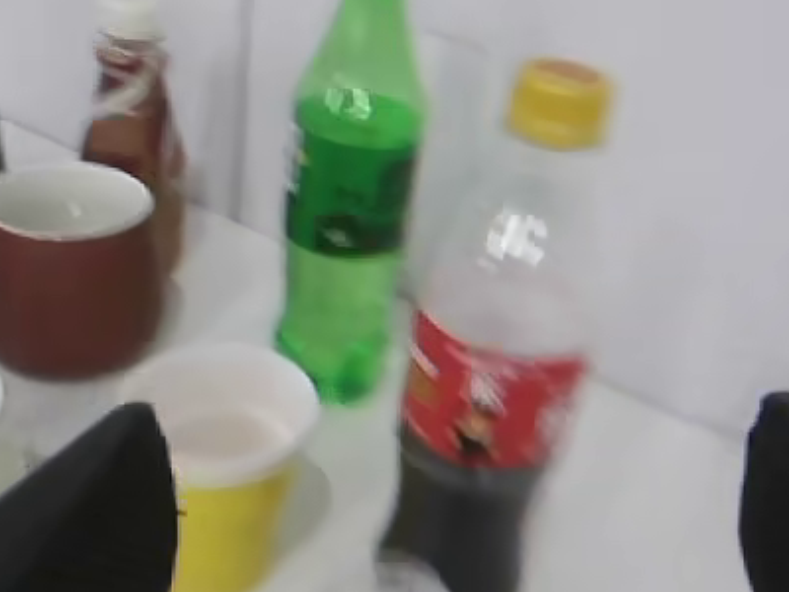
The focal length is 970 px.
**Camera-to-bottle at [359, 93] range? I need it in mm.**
about 418 mm

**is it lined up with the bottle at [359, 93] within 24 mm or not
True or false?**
false

